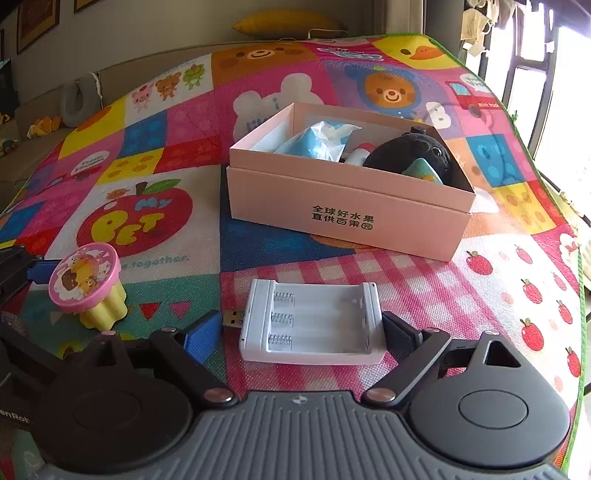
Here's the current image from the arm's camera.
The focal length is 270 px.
1. Give me the range from the camera to pixel (311, 51). Roughly is fine. Write numbers in words.
Four hundred thirty millimetres.
2. Compute the norm of the vector from pixel (145, 294) to pixel (327, 194). Roughly is fine. Write numbers in words.
One hundred fifty-five millimetres.
3. If I'm looking through this camera, how far away is pixel (235, 439)? Roughly is fine. Write numbers in words.
Forty-two millimetres.
4. If I'm looking through this camera, how far away is pixel (381, 152)? Roughly is fine. Write numbers in words.
Two hundred forty-six millimetres.
5. Pick the farther one: pixel (145, 294) or pixel (280, 325).
Pixel (145, 294).
6. depth of pixel (276, 274)
Roughly is fine. Write numbers in words.
One hundred ninety-nine millimetres.
